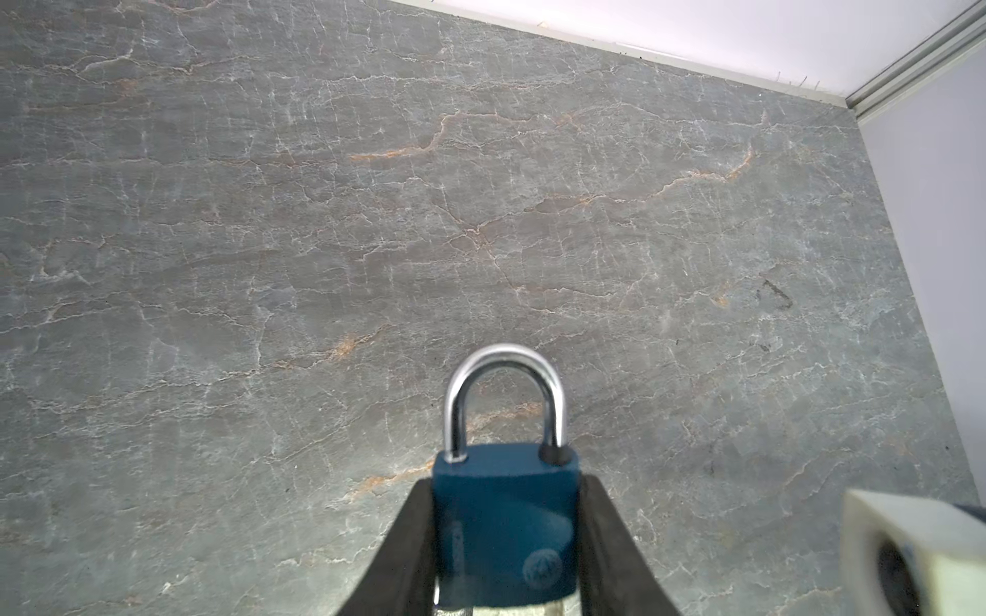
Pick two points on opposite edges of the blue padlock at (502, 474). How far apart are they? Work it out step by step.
Real size ≈ 3.6 cm
Edge pixels: (433, 478), (579, 471)
Apparent size = √((579 − 433)² + (478 − 471)²) = 146 px
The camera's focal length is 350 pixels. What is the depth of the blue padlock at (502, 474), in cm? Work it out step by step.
Depth = focal length × real size / apparent size = 350 × 3.6 / 146 = 8.6 cm
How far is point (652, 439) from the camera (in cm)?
32.0
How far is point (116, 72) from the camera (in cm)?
29.9
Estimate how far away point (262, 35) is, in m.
0.338
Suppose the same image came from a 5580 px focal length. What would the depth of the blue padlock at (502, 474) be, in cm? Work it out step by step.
Depth = focal length × real size / apparent size = 5580 × 3.6 / 146 = 137.6 cm
